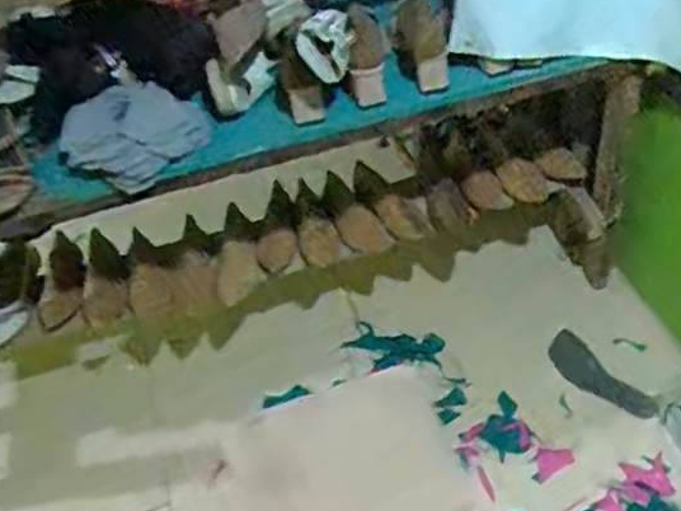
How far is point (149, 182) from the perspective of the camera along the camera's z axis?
1.182 metres

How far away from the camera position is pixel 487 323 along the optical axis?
1.843 meters

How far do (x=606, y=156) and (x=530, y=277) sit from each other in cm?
35.0

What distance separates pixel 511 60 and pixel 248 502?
2.954ft

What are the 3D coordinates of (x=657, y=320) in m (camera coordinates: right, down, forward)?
(0.665, 0.138, 1.669)

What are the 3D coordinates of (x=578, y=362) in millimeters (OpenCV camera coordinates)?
(488, 220, 1640)

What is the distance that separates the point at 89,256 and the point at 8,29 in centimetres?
53.7

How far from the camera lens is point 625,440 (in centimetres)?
142.7

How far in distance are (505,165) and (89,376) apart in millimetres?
953

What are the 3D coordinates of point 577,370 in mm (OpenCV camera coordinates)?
(485, 236, 1639)

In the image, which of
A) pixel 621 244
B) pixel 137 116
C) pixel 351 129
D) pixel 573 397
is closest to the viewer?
pixel 137 116

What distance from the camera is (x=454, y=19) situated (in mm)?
1235

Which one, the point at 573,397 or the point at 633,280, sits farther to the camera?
the point at 633,280

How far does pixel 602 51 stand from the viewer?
49.71 inches

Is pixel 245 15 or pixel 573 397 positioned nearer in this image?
pixel 245 15

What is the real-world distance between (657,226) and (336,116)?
2.468 feet

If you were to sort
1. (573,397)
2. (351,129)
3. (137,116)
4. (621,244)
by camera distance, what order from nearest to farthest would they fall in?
(137,116) → (351,129) → (573,397) → (621,244)

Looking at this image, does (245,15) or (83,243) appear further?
(83,243)

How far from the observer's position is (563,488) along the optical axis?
1437 mm

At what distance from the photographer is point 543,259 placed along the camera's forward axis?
69.51 inches

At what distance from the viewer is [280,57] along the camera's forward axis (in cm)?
127.0

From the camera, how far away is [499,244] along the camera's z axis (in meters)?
1.767

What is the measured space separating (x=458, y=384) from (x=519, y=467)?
9.07 inches
